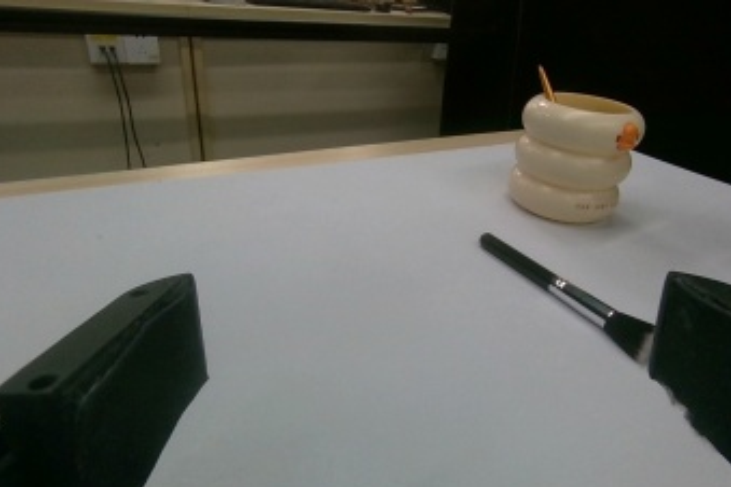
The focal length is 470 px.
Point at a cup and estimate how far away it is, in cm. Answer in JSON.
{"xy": [576, 156], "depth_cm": 38.9}
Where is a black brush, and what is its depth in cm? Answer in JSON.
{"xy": [559, 291], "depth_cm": 31.1}
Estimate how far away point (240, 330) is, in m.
0.261
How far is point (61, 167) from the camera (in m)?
1.272
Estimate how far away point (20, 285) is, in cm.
27.7
